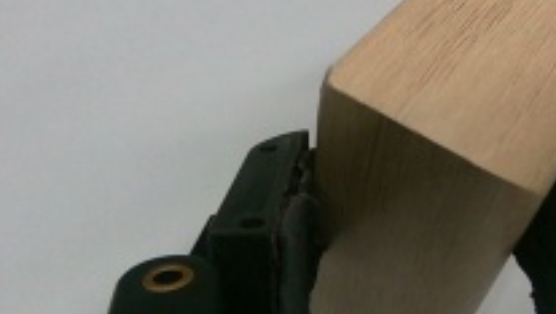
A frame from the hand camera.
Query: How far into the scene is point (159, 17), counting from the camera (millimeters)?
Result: 270mm
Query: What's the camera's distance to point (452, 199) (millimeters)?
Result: 67mm
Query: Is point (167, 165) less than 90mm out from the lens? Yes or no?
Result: no
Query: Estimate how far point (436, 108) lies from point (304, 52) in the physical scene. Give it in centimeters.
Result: 19.2cm
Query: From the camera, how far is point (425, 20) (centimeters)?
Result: 7.7cm
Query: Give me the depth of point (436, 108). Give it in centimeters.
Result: 6.5cm
